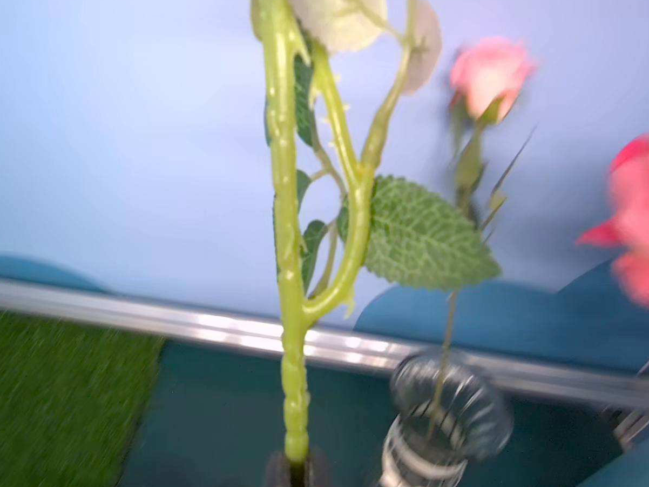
[request] I need the width of the pink rose seen at x=493, y=68. Tell me briefly.
[reply] I'd estimate 0.055 m.
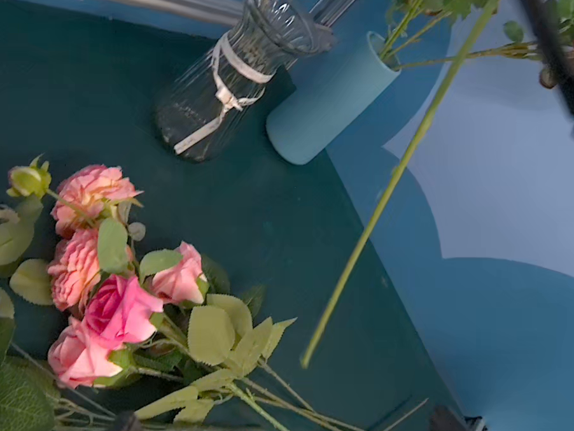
[request] I need the width of the pink rosebud seen at x=121, y=308. Tell me briefly.
[reply] I'd estimate 0.054 m.
